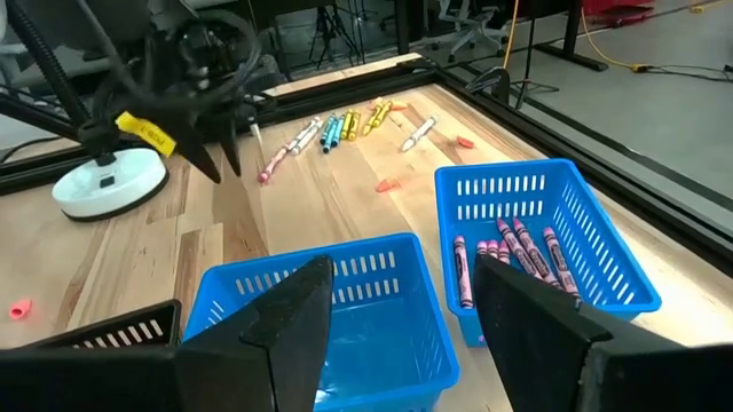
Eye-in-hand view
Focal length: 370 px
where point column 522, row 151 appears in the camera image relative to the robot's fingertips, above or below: above
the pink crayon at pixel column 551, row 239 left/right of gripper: right
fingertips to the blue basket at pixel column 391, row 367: 164 mm
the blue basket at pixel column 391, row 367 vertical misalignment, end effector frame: down: 132 mm
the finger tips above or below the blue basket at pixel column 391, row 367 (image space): above
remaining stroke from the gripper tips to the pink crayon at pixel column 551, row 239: 183 mm
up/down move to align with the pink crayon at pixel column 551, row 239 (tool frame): down: 79 mm
